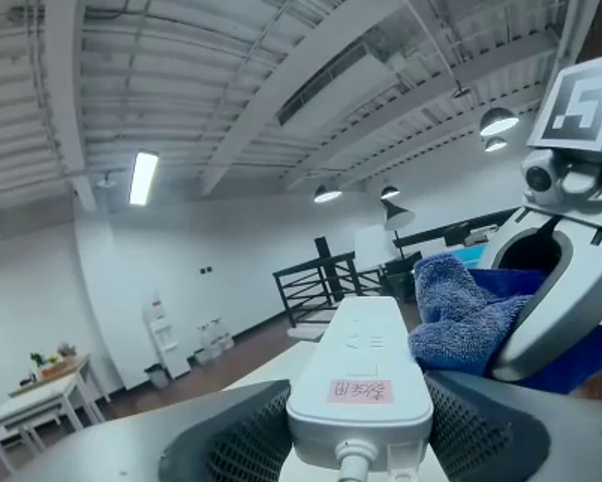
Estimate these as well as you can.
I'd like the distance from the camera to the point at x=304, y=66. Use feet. 6 ft
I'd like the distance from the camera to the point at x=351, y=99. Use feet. 8 ft
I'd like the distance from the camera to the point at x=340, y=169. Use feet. 17 ft
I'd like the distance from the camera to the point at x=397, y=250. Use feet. 3 ft
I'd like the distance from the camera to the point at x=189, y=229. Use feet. 13 ft
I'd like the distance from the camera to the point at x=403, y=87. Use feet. 9 ft
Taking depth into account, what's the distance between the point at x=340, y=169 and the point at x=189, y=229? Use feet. 11 ft
